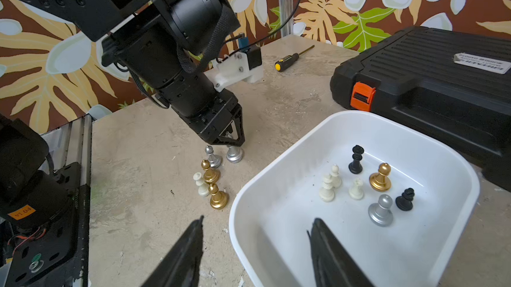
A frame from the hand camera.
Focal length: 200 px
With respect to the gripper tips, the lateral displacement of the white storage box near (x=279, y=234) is 2.9 centimetres right.
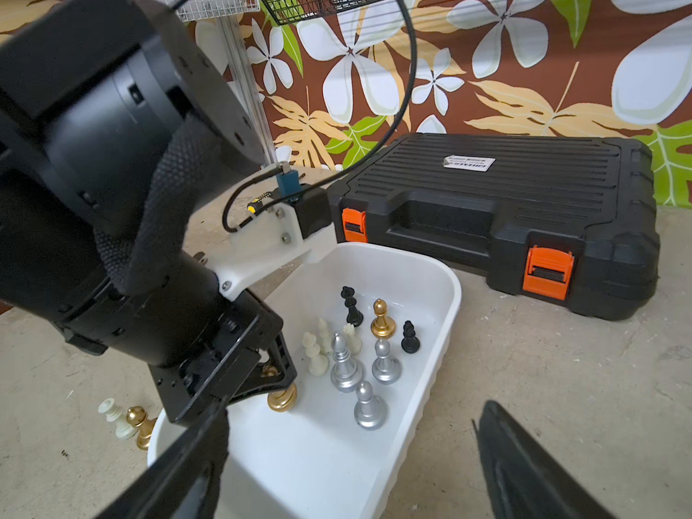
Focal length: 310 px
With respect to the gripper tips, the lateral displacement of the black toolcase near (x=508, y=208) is 16.2 centimetres right.
